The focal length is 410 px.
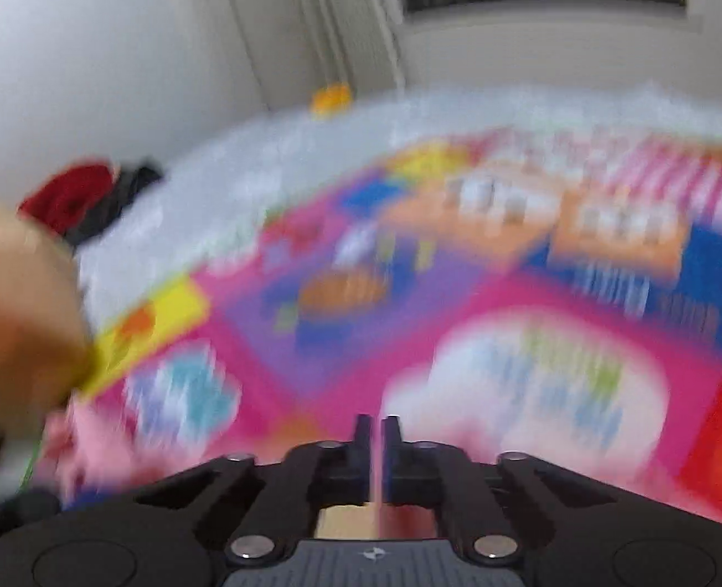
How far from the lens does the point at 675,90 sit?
1.251 m

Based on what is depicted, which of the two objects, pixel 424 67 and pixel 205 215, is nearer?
pixel 205 215

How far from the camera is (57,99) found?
1.125 m

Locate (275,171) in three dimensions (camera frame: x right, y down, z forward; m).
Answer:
(-0.163, -0.233, 0.753)

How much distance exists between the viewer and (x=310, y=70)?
6.755 ft

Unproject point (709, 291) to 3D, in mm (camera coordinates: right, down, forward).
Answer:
(267, -9, 233)

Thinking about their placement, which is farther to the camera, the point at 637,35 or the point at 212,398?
the point at 637,35

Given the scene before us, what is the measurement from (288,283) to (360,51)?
2026mm

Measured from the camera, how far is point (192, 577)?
1.74 inches

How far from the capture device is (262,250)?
0.474 meters

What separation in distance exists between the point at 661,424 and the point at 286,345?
0.262m

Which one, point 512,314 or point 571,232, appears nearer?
point 512,314

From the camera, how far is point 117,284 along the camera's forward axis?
1.816 ft

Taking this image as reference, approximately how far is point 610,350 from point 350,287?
214 mm

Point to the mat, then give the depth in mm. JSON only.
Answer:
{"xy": [480, 297], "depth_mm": 299}

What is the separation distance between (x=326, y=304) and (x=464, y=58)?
6.297ft

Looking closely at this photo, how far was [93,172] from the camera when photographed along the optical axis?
1.033 m

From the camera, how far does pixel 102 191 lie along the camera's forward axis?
103.2 centimetres

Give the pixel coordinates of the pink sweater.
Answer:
(87, 446)
